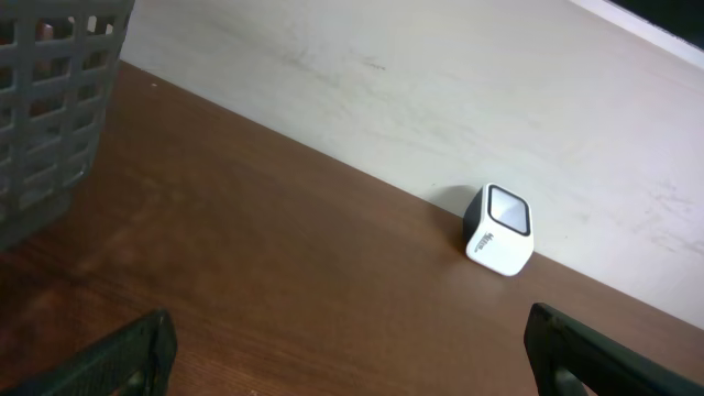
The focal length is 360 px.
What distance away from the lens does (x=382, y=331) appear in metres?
0.341

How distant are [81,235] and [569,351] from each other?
0.343 metres

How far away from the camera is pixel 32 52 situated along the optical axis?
0.180 m

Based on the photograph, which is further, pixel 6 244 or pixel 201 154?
pixel 201 154

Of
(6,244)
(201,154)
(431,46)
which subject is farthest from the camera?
(431,46)

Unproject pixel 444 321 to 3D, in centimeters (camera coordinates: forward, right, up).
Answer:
(39.3, 10.0, -13.5)

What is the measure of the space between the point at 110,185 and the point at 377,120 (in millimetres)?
402

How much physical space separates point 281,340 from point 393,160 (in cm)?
41.5

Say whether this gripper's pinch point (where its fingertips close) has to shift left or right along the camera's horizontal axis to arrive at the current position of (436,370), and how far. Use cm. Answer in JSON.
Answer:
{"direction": "right", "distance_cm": 7.7}

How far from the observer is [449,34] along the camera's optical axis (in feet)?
1.773

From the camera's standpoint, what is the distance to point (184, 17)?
0.580 m

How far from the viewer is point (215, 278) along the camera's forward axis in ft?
1.019

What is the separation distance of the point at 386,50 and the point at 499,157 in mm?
261

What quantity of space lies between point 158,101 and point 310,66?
240mm

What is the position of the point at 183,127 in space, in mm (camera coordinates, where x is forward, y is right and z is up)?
(505, -243, 102)

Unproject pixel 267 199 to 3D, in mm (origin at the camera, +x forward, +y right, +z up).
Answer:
(445, -107, -1)

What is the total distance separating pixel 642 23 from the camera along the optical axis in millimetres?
497

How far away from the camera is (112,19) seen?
22.4 centimetres

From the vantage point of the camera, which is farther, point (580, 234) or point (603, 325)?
point (580, 234)

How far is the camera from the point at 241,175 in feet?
1.526

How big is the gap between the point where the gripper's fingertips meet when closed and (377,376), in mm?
233

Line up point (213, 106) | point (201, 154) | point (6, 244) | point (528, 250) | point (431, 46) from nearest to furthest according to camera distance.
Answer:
point (6, 244) → point (201, 154) → point (528, 250) → point (431, 46) → point (213, 106)

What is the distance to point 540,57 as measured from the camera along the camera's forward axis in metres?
0.535

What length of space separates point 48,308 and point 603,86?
0.701m

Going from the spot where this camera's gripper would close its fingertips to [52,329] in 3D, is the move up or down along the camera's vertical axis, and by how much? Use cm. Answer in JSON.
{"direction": "down", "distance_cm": 4.9}

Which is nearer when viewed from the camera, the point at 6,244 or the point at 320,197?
the point at 6,244

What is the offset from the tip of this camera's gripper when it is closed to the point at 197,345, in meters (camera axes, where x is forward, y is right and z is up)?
(0.159, -0.112, -0.072)
